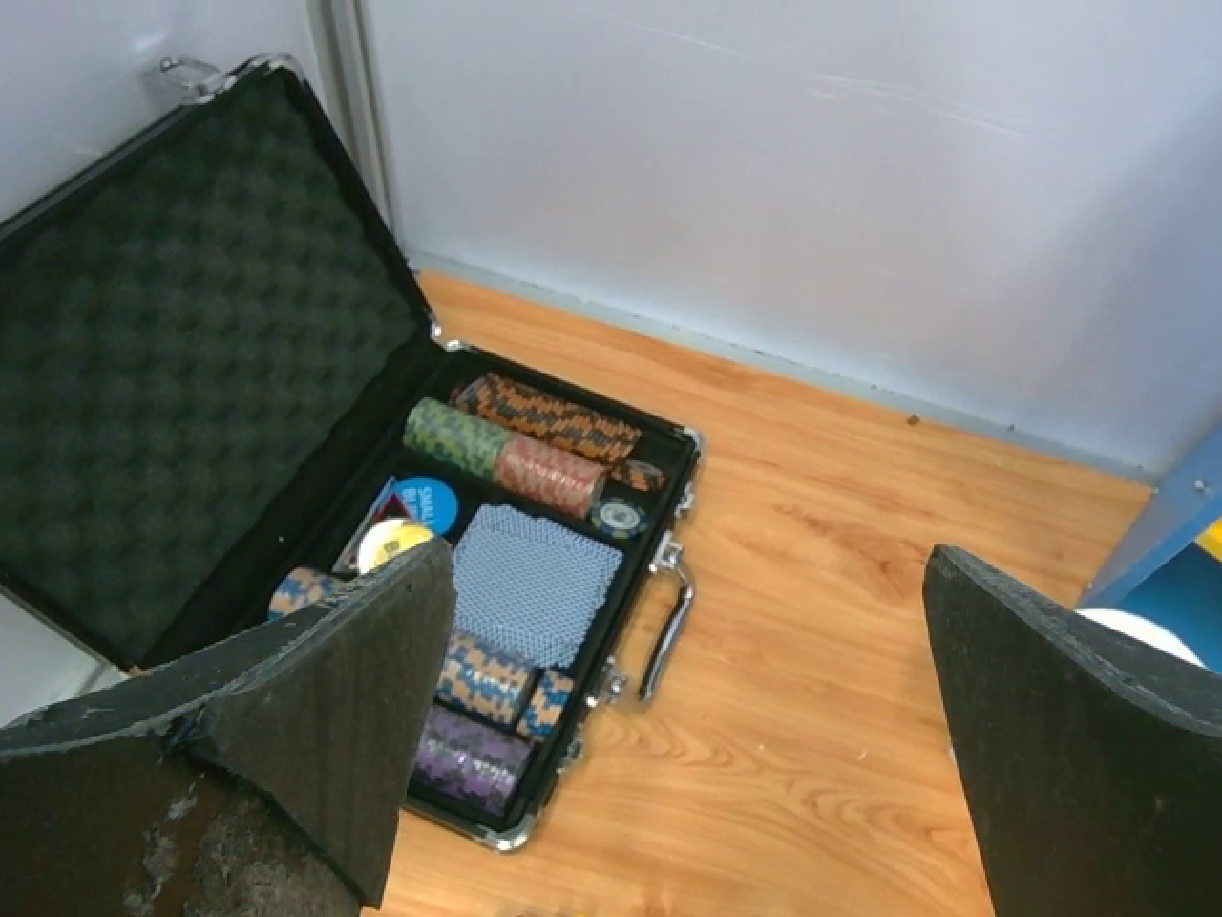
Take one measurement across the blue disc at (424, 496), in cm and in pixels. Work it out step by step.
Real size ≈ 4.5 cm
Edges: (407, 479), (453, 525)
Size in pixels = √((453 − 407)² + (525 − 479)²) = 65 px
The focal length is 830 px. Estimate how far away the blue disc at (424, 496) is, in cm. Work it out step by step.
Depth = focal length × real size ÷ size in pixels = 830 × 4.5 ÷ 65 = 57.5 cm
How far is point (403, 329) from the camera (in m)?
0.589
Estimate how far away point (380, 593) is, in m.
0.113
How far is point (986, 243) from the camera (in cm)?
58.1
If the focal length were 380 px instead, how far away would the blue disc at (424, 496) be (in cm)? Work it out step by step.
Depth = focal length × real size ÷ size in pixels = 380 × 4.5 ÷ 65 = 26.3 cm
